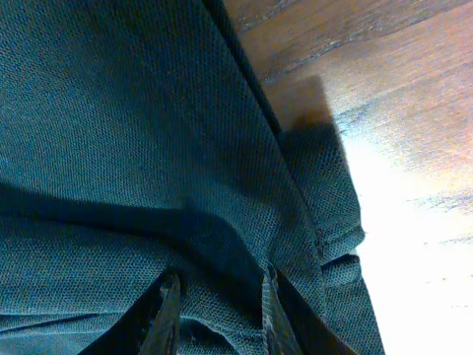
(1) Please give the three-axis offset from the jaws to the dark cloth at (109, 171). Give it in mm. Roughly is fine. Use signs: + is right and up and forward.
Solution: [-35, +31, +20]
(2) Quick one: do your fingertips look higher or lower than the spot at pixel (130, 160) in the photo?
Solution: lower
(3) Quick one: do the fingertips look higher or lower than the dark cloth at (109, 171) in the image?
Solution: lower
